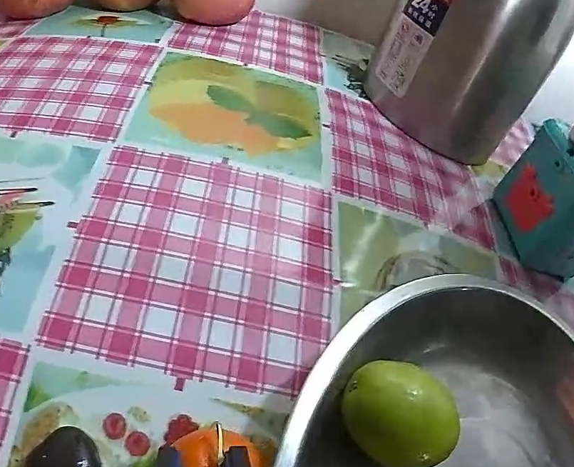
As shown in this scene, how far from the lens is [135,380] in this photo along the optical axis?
6.00 inches

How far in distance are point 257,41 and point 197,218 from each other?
0.223 metres

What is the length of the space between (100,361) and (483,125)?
0.307m

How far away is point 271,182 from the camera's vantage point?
24.3 cm

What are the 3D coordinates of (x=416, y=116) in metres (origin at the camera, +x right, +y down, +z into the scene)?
(0.100, -0.093, 0.318)

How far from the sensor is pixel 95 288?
17.2cm

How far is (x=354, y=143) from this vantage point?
0.951 feet

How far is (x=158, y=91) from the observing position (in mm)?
268

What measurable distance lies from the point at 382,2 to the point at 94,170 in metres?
0.343

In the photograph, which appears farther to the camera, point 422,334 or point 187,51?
point 187,51

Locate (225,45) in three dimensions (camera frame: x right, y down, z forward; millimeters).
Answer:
(-42, -157, 336)

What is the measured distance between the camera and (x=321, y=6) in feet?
1.335

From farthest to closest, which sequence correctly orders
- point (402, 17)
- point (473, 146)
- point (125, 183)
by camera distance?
1. point (473, 146)
2. point (402, 17)
3. point (125, 183)

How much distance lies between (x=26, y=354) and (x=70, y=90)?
0.593ft

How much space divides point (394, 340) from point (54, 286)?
0.482 ft

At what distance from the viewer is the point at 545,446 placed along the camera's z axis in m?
0.196

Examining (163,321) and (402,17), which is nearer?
(163,321)

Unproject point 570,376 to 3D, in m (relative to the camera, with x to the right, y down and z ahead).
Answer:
(0.167, 0.066, 0.205)

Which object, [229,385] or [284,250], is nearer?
[229,385]

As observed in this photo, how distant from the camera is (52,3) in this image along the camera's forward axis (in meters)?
0.311

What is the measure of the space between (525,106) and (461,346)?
212mm

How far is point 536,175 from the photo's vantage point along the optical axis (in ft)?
0.869

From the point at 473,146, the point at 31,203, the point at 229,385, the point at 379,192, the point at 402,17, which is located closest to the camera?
the point at 229,385
